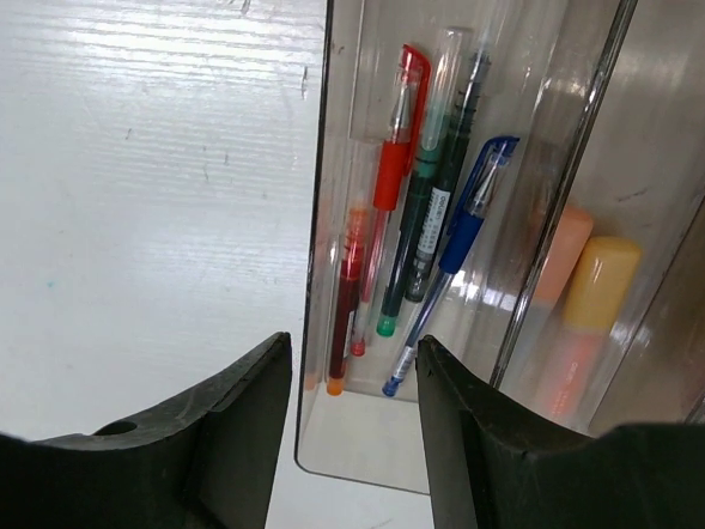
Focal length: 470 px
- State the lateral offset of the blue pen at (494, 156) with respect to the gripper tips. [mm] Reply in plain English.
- About 56 millimeters to the right.
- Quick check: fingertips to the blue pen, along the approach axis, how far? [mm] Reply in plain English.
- Still 83 millimeters.
